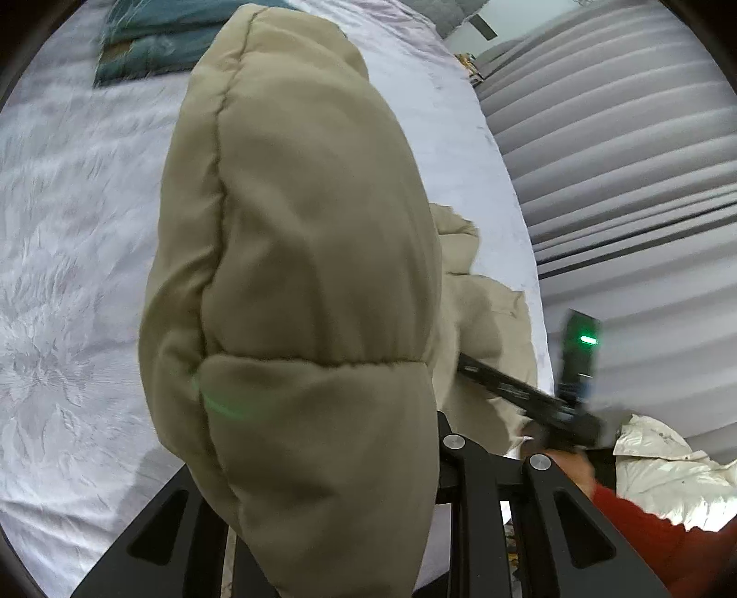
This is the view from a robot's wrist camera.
In this image, pixel [572, 251] is behind pixel [150, 211] by roughly 69.4 centimeters.
Taking depth into account, pixel [523, 284] and pixel [572, 251] are 49.0 centimeters apart.
Comparing pixel [523, 284] and pixel [524, 105], the smaller distance from the camera belongs to pixel [523, 284].
